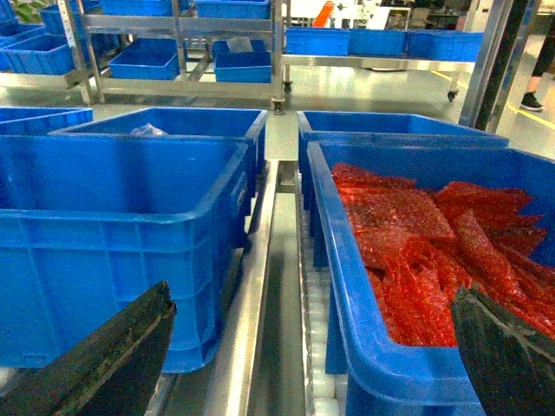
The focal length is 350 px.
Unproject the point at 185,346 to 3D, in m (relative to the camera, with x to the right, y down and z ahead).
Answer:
(-0.092, 0.122, 0.319)

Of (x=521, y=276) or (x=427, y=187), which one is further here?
(x=427, y=187)

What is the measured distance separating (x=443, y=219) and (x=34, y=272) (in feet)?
1.508

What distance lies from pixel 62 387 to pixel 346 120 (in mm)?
1047

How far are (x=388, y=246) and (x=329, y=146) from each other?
24.7 centimetres

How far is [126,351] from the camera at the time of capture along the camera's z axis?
0.248ft

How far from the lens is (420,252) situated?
1.309 ft

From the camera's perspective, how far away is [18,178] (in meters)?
0.585

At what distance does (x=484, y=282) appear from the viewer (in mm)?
383

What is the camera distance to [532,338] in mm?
76

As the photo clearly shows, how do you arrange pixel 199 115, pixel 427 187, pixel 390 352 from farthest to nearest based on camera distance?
pixel 199 115
pixel 427 187
pixel 390 352

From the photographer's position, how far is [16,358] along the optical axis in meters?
0.323

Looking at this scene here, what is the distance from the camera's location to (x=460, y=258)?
1.407ft

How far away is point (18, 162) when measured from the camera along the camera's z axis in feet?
1.887

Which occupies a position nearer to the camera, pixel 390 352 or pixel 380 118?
pixel 390 352

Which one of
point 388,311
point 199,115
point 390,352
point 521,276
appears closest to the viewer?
point 390,352

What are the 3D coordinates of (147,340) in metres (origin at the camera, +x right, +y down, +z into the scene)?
(-0.034, 0.031, 0.084)

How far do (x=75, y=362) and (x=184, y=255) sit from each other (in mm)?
223

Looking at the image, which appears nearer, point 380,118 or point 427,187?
point 427,187

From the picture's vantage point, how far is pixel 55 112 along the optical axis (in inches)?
39.22

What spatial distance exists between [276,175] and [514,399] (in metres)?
0.884

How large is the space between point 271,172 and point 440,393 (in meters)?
0.844

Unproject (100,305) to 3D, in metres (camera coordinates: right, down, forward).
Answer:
(-0.161, 0.080, 0.301)
